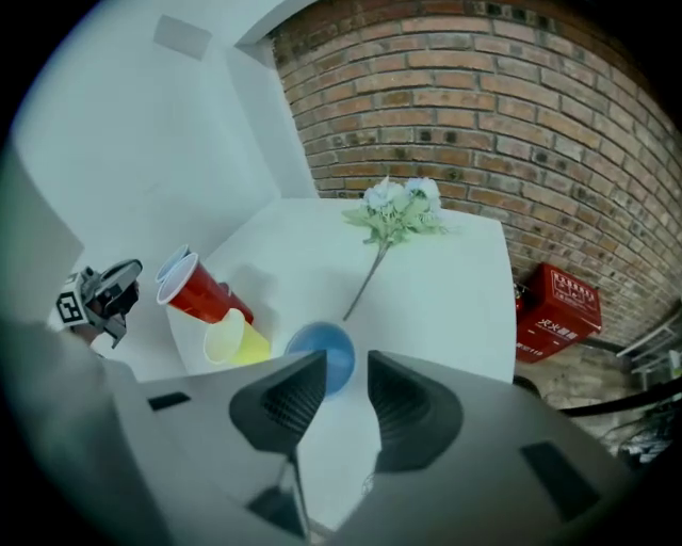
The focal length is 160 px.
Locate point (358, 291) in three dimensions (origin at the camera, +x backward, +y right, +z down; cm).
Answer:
(-26.1, 1.5, 3.3)

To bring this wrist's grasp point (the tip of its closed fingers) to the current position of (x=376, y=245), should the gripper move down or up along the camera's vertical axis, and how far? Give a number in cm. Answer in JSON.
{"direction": "up", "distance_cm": 10.6}

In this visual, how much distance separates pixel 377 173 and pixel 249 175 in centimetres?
55.6

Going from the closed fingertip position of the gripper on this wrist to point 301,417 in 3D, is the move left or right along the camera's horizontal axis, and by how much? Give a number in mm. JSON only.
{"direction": "left", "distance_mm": 21}

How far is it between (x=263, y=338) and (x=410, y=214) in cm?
32.8

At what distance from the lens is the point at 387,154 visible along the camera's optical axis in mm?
485

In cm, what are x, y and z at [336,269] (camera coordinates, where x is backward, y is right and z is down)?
(-30.2, -2.4, -0.5)

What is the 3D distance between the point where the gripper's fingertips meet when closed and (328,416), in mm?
133

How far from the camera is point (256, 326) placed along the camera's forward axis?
0.833 feet

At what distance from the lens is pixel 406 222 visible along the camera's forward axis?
0.938 ft

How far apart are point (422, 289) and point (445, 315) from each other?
0.173 feet

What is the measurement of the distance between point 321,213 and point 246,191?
0.45m

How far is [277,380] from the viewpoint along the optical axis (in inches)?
2.44

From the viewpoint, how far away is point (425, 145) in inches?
15.99

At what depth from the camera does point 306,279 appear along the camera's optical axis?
0.983 feet

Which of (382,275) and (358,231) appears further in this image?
(358,231)

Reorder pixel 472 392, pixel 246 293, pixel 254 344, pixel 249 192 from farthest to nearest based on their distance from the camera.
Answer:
pixel 249 192, pixel 246 293, pixel 254 344, pixel 472 392

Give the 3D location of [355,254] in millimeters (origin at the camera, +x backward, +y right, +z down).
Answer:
(-316, 12, -35)

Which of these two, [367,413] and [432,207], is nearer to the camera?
[367,413]

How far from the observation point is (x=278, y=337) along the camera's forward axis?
0.769 feet

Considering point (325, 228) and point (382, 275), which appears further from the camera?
point (325, 228)

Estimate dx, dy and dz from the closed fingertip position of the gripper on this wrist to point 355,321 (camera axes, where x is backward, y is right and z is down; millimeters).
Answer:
(-123, 16, 20)

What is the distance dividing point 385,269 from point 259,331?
245mm

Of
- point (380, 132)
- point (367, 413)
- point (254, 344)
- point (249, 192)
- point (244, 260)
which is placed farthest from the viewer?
point (249, 192)

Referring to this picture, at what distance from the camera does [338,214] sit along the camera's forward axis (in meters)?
0.43

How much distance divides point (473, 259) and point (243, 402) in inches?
13.51

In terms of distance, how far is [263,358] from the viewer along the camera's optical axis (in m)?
0.20
